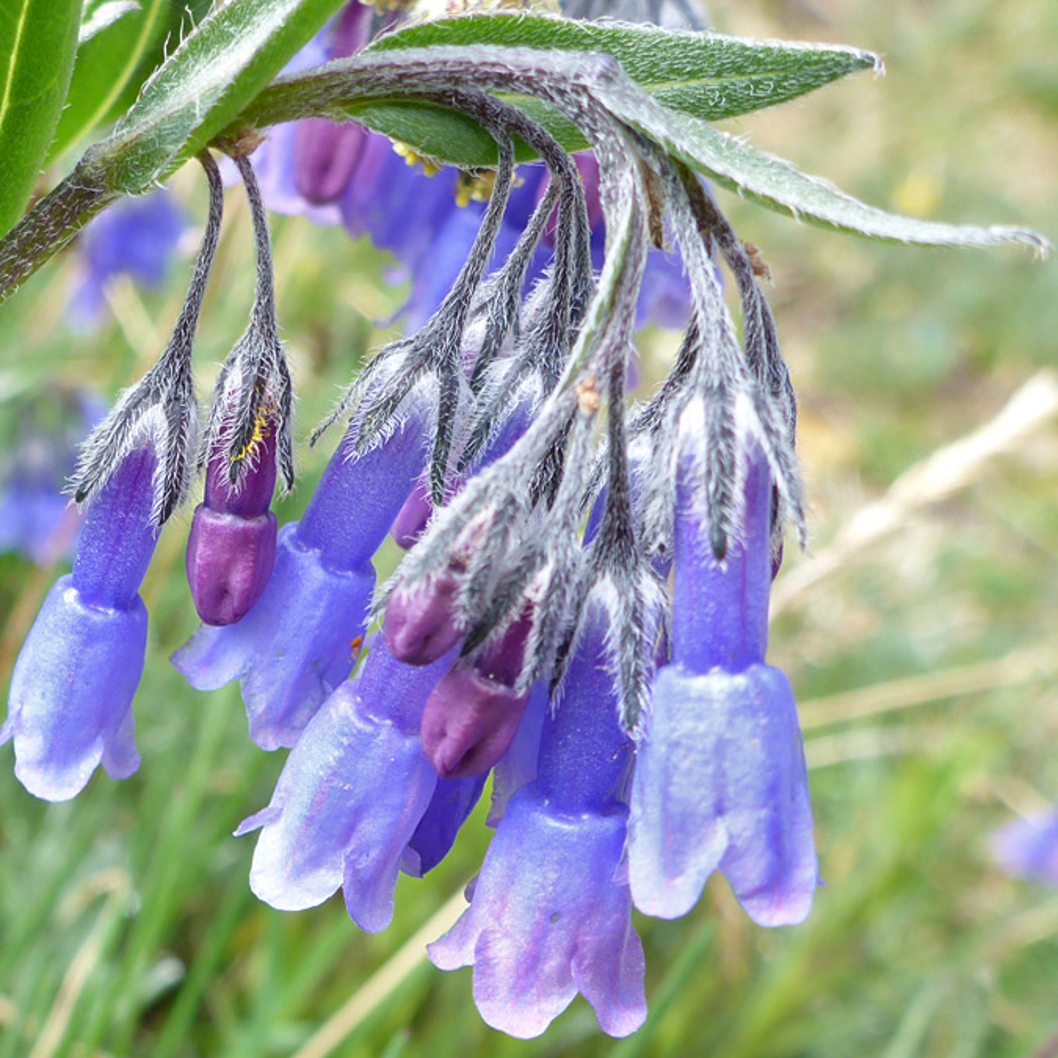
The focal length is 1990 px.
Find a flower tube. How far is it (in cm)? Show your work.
Pixel: (723, 729)
Endpoints: (751, 452), (751, 917)
Span in pixels = 917 − 452 = 465 px
Actual span ≈ 1.6 cm
Distance = focal length × actual span ÷ span in pixels = 1990 × 1.6 ÷ 465 = 6.8 cm
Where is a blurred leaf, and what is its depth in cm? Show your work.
Pixel: (803, 187)
Endpoints: (612, 105), (1044, 253)
Span in pixels = √((1044 − 612)² + (253 − 105)²) = 457 px
Actual span ≈ 1.5 cm
Distance = focal length × actual span ÷ span in pixels = 1990 × 1.5 ÷ 457 = 6.5 cm
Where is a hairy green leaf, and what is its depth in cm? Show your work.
Pixel: (637, 52)
Endpoints: (355, 108), (872, 57)
Span in pixels = √((872 − 355)² + (108 − 57)²) = 520 px
Actual span ≈ 2.0 cm
Distance = focal length × actual span ÷ span in pixels = 1990 × 2.0 ÷ 520 = 7.7 cm
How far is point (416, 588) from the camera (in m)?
0.068
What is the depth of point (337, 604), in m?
0.078
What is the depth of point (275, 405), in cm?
7.6
